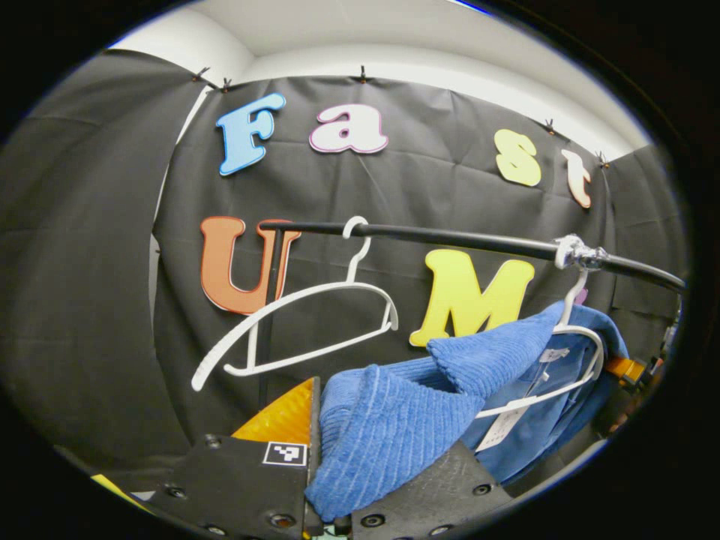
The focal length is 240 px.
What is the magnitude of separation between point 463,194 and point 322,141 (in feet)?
1.389

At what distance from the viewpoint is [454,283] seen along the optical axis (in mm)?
574

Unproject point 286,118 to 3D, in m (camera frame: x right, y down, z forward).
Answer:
(-0.211, -0.548, 0.589)

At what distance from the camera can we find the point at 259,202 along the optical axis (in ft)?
1.912

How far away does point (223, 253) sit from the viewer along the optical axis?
22.15 inches

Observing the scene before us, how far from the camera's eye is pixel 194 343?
0.575 m

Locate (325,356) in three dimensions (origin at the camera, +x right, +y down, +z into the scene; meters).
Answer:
(-0.082, 0.250, 0.569)

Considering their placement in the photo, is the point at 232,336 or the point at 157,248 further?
the point at 157,248

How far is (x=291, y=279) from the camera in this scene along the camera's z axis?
571mm

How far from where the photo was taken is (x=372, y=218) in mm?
586

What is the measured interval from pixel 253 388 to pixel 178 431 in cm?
45.3

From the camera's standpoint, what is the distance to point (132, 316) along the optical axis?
440 mm

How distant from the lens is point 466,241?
208mm

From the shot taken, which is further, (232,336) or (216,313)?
(216,313)

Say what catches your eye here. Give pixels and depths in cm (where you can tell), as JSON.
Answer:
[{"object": "empty hanger", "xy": [300, 322]}, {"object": "black rail", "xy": [451, 238], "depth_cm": 21.7}, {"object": "white hanger", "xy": [597, 352]}, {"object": "blue garment", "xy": [389, 427]}]

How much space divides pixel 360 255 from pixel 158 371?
772 millimetres

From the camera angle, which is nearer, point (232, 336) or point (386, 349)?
point (232, 336)

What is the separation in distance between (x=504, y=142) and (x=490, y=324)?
0.656 meters
